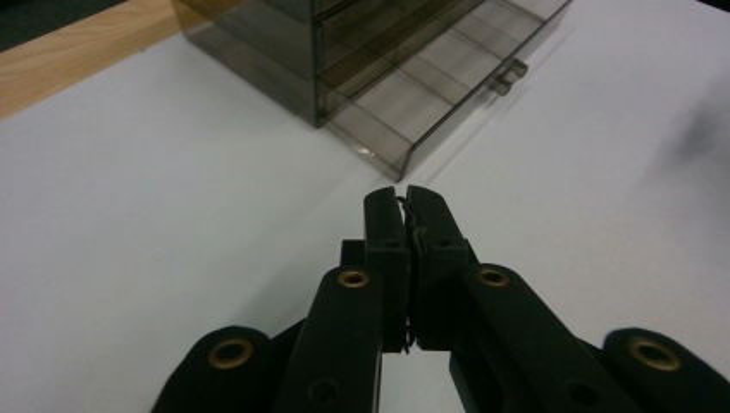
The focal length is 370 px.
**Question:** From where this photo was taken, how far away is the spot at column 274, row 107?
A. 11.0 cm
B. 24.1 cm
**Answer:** B

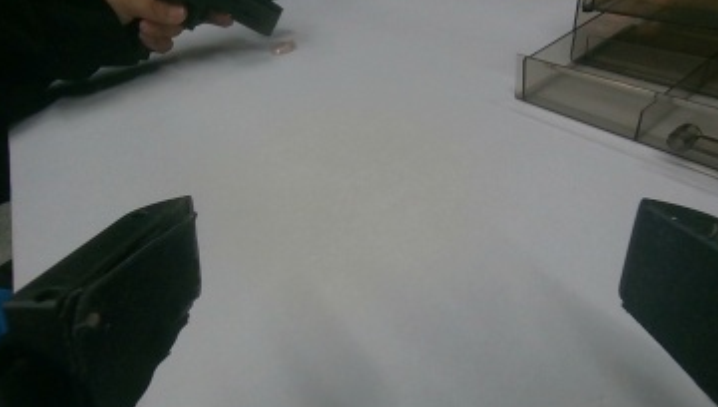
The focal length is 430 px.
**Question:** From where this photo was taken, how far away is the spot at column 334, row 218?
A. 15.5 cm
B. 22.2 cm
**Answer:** B

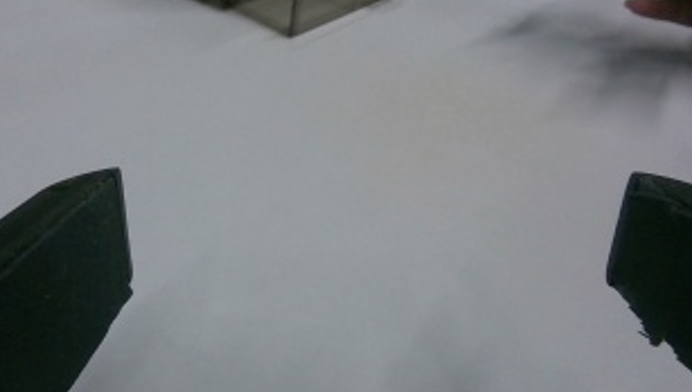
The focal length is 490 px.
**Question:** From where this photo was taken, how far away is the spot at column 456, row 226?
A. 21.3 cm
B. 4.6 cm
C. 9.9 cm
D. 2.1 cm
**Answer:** A

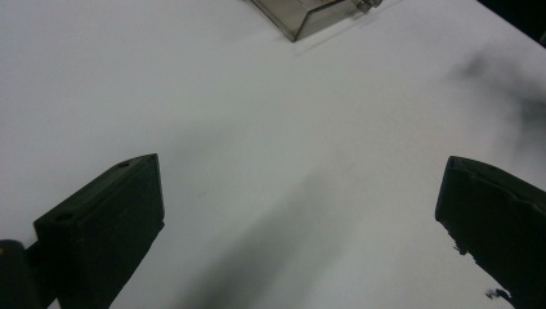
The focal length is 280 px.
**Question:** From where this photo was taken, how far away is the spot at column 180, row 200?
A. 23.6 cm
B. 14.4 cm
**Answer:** B

